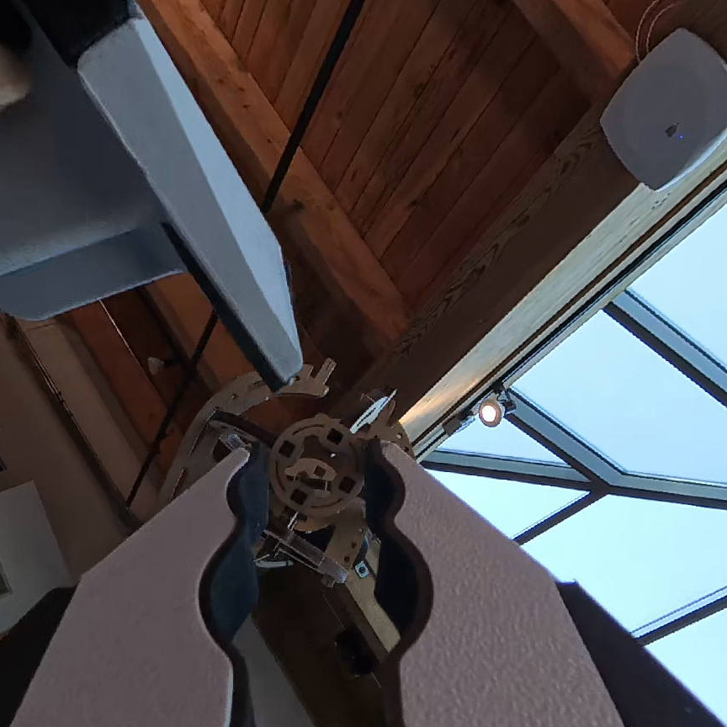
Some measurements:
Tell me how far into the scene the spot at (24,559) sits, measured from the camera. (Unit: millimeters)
It's 4381 mm away.

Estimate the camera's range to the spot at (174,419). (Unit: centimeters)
I'd say 490.6 cm.

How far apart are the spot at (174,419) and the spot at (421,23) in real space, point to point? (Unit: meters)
My estimate is 3.127 m.

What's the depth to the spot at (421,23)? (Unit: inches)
It's roughly 109.1 in from the lens.

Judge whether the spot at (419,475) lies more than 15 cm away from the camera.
No

